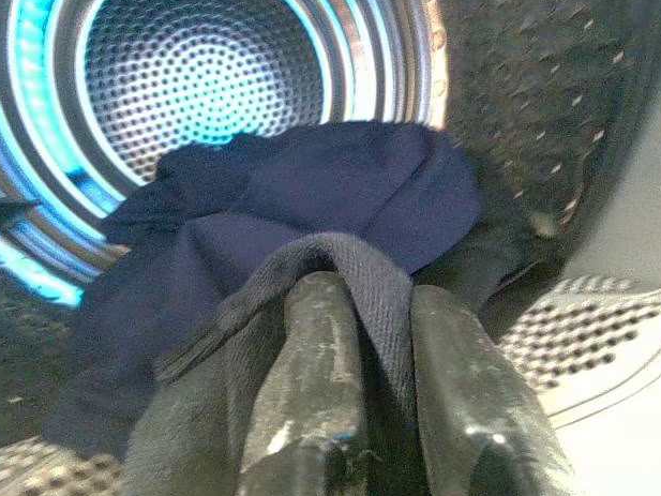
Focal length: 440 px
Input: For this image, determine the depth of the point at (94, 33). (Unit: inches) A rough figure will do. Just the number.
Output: 20
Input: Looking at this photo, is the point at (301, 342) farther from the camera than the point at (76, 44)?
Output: no
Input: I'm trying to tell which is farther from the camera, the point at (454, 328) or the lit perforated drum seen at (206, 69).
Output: lit perforated drum seen at (206, 69)
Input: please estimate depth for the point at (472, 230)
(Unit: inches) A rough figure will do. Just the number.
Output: 9
